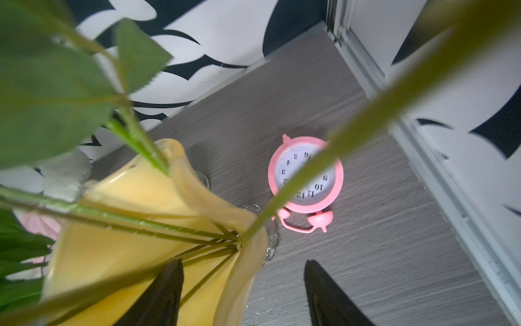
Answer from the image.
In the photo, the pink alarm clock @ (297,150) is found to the right of the gripper.
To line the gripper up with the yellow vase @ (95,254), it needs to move 108 millimetres to the left.
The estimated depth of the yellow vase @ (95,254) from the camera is 126 millimetres.
